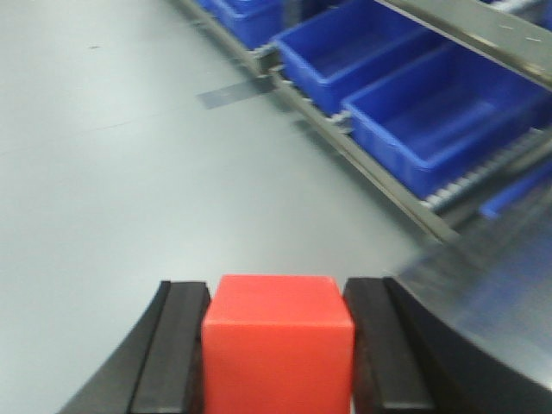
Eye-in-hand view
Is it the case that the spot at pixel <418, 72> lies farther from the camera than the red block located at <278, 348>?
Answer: yes
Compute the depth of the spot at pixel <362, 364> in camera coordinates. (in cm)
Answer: Looks like 9.3 centimeters.
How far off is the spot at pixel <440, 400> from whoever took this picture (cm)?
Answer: The spot at pixel <440, 400> sits about 7.5 centimeters away.
